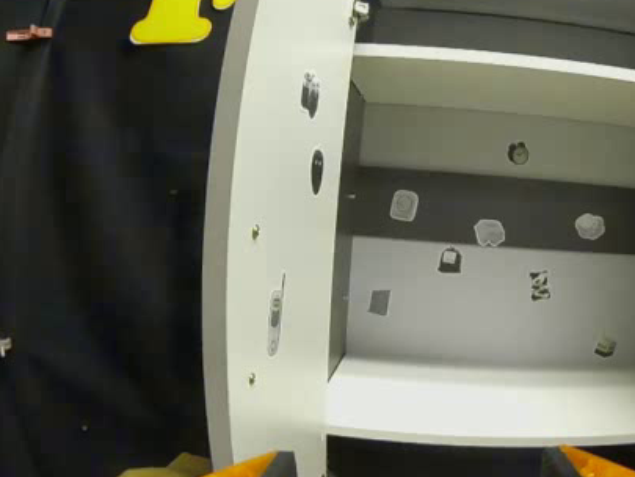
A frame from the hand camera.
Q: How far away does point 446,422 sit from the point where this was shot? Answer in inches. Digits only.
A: 18.8
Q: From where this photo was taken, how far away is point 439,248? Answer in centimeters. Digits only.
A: 66.9
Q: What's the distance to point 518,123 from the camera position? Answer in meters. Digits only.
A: 0.643
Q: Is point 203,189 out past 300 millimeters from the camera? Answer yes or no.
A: yes
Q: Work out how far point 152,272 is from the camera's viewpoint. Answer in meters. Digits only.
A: 0.838
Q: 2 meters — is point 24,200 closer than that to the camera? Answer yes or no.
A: yes
